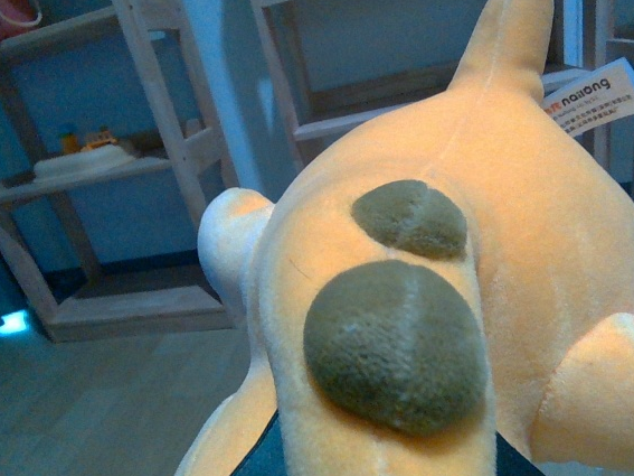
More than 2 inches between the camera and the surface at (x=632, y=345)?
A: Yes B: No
A: Yes
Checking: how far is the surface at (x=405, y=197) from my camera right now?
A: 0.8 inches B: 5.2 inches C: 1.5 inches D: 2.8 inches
D: 2.8 inches
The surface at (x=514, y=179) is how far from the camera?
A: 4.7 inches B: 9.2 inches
A: 4.7 inches
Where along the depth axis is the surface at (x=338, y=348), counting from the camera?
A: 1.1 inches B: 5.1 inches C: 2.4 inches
C: 2.4 inches
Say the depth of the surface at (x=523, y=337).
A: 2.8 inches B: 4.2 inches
B: 4.2 inches
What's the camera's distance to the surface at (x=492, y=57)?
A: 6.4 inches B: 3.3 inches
A: 6.4 inches
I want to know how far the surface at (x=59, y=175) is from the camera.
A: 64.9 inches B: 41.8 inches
B: 41.8 inches
